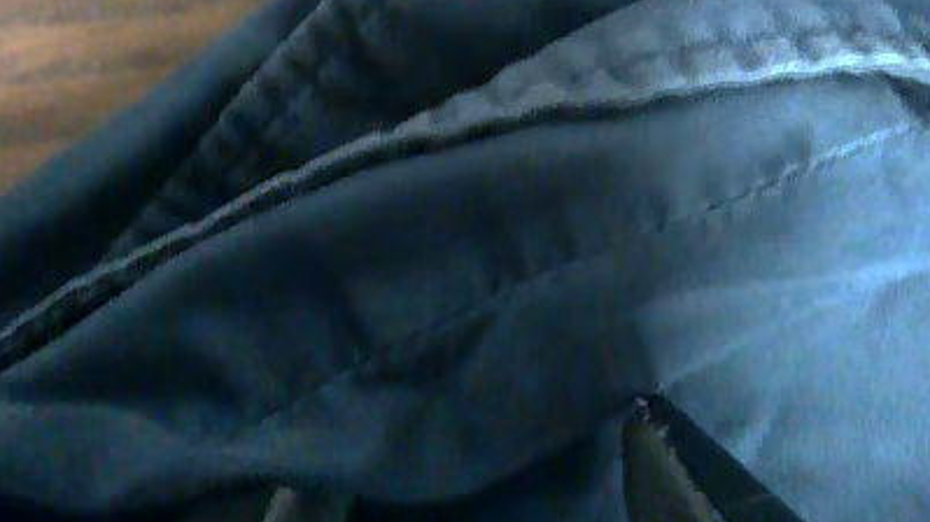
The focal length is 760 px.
For the hand to aim right at the garment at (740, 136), up or down according to its camera? up
Do we move right or left to line up with the garment? right
how far till the fingertips are even with the garment
(in meters) Digits only. 0.033
